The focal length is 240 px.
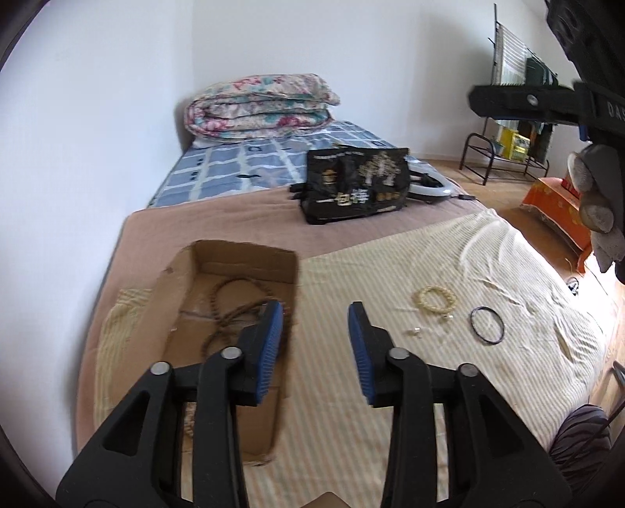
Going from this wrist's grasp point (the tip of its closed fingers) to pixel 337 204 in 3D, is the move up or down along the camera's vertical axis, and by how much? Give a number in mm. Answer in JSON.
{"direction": "up", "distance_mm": 118}

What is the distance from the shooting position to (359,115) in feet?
5.152

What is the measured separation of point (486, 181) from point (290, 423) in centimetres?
214.7

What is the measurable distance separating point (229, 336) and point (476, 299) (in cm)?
38.0

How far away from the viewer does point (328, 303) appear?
13.02 inches

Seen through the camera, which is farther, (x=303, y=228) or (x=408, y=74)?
(x=408, y=74)

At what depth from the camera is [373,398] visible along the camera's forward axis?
63 mm

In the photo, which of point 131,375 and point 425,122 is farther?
point 425,122

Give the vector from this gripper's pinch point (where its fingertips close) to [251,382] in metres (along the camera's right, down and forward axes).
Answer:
(-0.019, 0.007, -0.066)

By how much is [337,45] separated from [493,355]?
1.779 metres

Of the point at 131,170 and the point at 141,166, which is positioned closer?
the point at 131,170

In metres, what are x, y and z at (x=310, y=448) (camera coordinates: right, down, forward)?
(-0.002, 0.204, 0.181)

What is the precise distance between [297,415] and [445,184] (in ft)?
2.253

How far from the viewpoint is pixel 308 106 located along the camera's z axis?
1024 millimetres

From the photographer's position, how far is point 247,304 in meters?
0.310

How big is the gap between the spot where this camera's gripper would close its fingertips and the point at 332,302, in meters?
0.208

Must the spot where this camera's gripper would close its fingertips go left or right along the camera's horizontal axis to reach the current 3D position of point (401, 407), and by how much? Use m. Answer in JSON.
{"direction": "right", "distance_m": 0.024}

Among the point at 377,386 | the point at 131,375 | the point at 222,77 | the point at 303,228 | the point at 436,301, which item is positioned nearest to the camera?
the point at 377,386

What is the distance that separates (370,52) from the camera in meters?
1.260

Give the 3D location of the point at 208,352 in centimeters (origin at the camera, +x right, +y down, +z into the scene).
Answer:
(-12.6, 12.8, 25.3)

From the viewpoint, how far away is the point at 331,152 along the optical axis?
16.51 inches

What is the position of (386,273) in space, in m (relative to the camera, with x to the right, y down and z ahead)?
(0.119, 0.043, 0.376)

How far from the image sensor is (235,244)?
32.2cm

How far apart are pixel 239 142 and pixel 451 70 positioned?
1.893 meters

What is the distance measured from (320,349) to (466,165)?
237.4 cm

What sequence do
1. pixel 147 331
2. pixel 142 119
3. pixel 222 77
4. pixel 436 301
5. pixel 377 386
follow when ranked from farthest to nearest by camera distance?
pixel 222 77 → pixel 142 119 → pixel 436 301 → pixel 147 331 → pixel 377 386

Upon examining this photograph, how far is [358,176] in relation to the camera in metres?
0.460
